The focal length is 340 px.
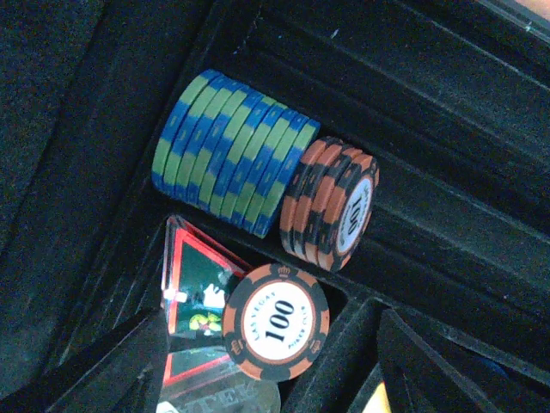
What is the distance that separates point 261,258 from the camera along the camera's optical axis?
12.1 cm

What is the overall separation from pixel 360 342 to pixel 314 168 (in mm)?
74

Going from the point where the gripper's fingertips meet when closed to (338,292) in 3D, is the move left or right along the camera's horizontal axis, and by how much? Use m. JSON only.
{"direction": "right", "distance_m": 0.023}

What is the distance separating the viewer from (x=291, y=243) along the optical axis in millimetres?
100

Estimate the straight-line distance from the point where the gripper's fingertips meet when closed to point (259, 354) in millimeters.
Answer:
23

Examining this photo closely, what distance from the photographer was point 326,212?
95 mm

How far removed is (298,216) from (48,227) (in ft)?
0.23

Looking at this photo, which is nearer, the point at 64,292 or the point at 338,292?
the point at 64,292

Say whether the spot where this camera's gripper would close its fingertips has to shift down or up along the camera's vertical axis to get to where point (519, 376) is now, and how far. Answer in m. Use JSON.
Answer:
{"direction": "down", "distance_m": 0.031}

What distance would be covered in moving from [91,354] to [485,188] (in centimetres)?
13.5

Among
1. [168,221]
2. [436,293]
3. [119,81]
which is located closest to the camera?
[119,81]

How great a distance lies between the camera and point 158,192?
0.10 meters

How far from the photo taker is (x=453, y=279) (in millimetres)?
133

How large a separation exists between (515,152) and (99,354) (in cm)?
14.8

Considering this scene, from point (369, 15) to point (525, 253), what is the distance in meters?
0.10

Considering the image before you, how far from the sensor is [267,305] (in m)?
0.12

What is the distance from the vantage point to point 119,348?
69 millimetres

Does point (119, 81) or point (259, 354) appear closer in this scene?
point (119, 81)

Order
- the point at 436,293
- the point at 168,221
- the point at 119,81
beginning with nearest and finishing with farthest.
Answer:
the point at 119,81
the point at 168,221
the point at 436,293

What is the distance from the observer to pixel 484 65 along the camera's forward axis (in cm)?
11.1

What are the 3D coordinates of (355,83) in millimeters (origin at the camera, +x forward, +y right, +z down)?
(123, 31, -46)

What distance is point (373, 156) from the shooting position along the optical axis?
113 millimetres

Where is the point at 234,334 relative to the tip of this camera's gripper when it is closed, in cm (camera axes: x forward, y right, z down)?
(1.4, -1.3, 0.7)

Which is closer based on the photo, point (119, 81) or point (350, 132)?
point (119, 81)

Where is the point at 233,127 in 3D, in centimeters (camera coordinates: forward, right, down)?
(8.7, -1.0, -2.1)

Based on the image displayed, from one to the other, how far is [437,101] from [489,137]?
24 mm

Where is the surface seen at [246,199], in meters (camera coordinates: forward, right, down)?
(0.090, -0.007, -0.002)
